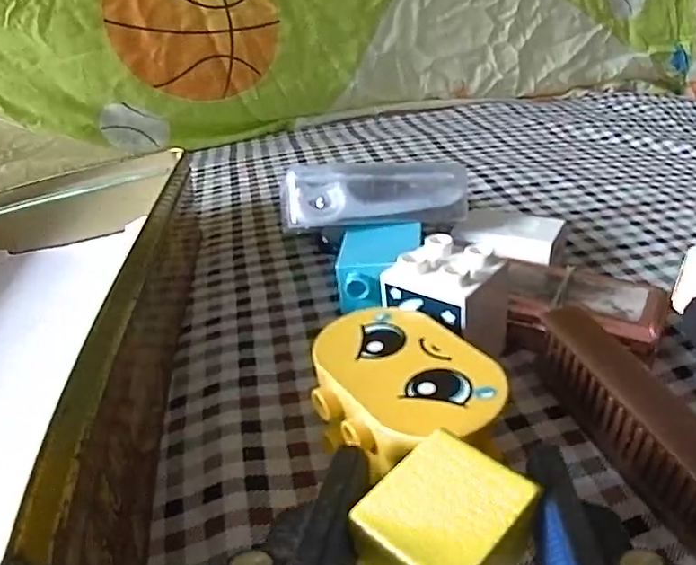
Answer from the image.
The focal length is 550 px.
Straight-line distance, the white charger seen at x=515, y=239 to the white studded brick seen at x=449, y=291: 0.08m.
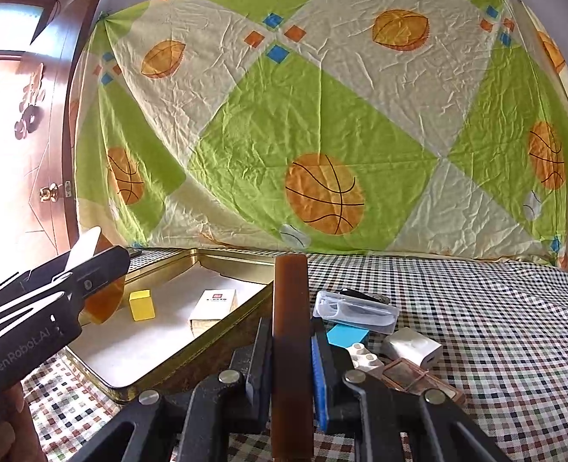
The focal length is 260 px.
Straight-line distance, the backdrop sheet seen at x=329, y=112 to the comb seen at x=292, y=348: 0.47m.
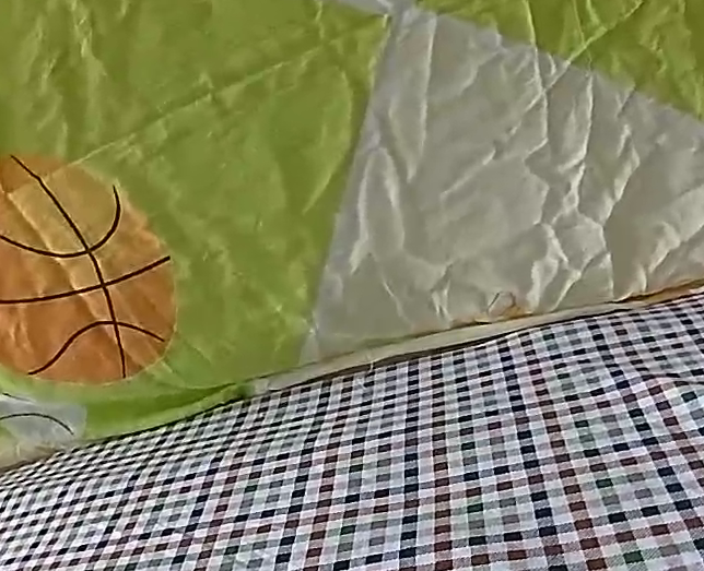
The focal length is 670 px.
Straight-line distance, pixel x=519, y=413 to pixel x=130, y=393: 0.24m.
